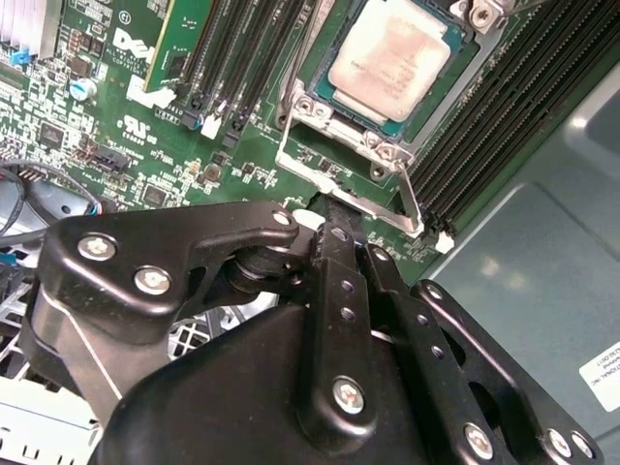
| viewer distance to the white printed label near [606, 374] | 0.124 m |
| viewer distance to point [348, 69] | 0.169 m |
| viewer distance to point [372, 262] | 0.121 m |
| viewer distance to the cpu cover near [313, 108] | 0.180 m |
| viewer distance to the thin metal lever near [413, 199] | 0.189 m |
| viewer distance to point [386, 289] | 0.107 m |
